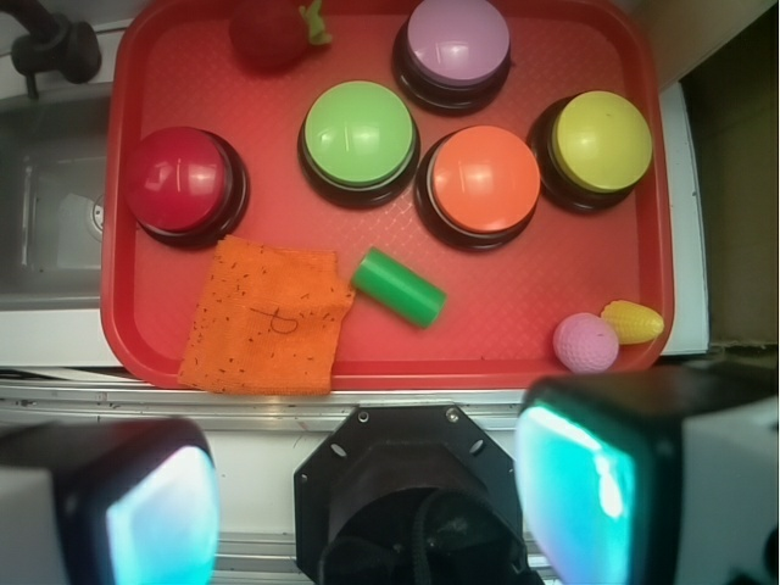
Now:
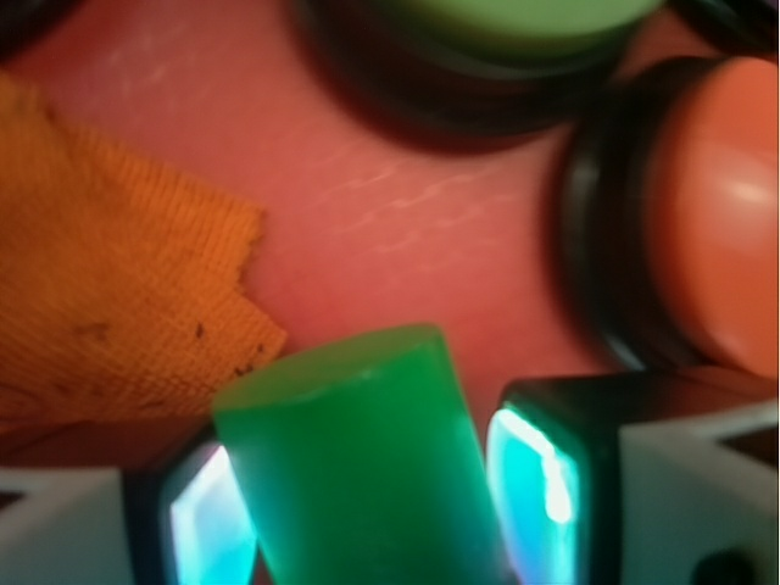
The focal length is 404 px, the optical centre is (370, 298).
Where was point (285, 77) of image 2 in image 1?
[321, 208]
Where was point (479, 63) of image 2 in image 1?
[374, 186]
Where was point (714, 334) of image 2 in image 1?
[470, 226]
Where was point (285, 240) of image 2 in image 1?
[343, 256]
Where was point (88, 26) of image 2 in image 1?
[254, 218]
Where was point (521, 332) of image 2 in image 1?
[429, 252]
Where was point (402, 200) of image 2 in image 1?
[372, 228]
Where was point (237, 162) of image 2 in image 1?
[319, 239]
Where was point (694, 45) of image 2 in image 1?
[452, 121]
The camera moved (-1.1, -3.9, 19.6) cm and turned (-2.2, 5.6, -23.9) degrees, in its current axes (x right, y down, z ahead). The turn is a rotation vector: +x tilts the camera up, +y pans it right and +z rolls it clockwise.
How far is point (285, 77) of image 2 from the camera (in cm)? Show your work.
In image 1: (321, 208)
Lens distortion: small
Without the rotation = (321, 208) rotated by (2.2, -5.6, 23.9) degrees = (326, 170)
Shift in y = 170 - 77 = 93 px
Pixels from centre = 170 - 298 = -128 px
Depth = (focal length * move down - pixels from centre * move ahead) / shift = (404 * (-3.9) - (-128) * 19.6) / 93 = (-1575.6 - (-2508.8)) / 93 = 933.2 / 93 = 10.0 cm
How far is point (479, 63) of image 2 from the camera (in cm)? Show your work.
In image 1: (374, 186)
Lens distortion: small
Without the rotation = (374, 186) rotated by (2.2, -5.6, 23.9) degrees = (384, 173)
Shift in y = 173 - 63 = 110 px
Pixels from centre = 173 - 298 = -125 px
Depth = (focal length * move down - pixels from centre * move ahead) / shift = (404 * (-3.9) - (-125) * 19.6) / 110 = (-1575.6 - (-2450)) / 110 = 874.4 / 110 = 7.9 cm
